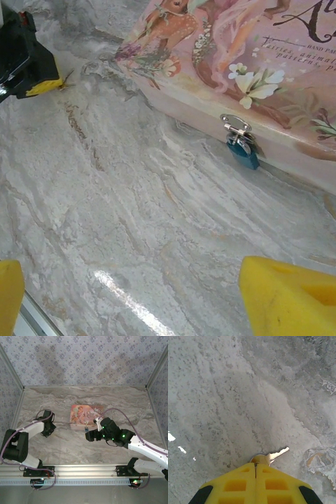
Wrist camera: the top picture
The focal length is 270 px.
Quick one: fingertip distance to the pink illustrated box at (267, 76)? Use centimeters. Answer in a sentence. Measured at the fingertips, my distance to the pink illustrated box at (267, 76) is 15.4 cm.
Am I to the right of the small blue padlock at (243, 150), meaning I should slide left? No
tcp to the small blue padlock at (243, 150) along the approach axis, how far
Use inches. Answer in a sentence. Along the tool axis, the small blue padlock at (243, 150) sits beyond the tool tip by 5.2 in.
